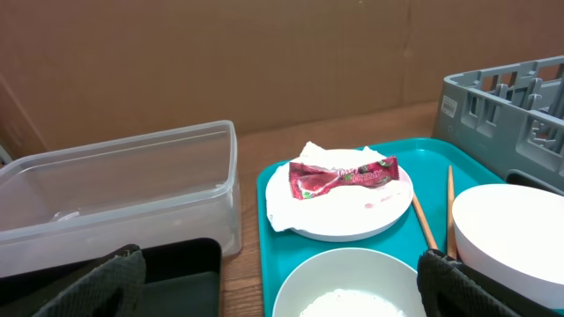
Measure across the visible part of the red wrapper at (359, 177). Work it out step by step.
Physical span ≈ 13.4 cm
Opposite edges: (290, 181), (398, 175)
Apparent span = √((398 - 290)² + (181 - 175)²) = 108 px
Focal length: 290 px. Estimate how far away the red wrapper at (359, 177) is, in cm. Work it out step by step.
Depth = focal length × physical span / apparent span = 290 × 13.4 / 108 = 36.0 cm
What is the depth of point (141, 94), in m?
0.570
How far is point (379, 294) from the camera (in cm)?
24.6
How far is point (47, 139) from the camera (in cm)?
60.1
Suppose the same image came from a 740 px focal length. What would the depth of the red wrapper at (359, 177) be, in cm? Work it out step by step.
Depth = focal length × physical span / apparent span = 740 × 13.4 / 108 = 91.8 cm
